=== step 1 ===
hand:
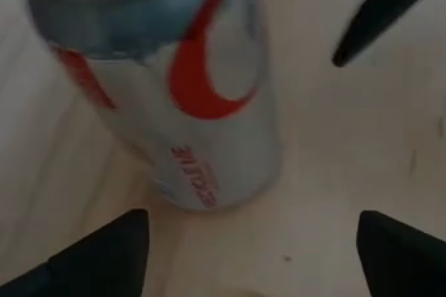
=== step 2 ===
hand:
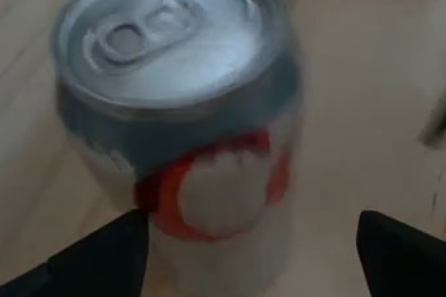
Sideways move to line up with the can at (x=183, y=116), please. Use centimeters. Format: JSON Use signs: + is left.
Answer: {"left_cm": 1.7}
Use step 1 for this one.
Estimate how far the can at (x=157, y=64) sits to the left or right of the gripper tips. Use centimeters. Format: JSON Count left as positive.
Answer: {"left_cm": 2.6}
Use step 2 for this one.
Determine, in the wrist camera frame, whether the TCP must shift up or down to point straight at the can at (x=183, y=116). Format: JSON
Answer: {"value": "up"}
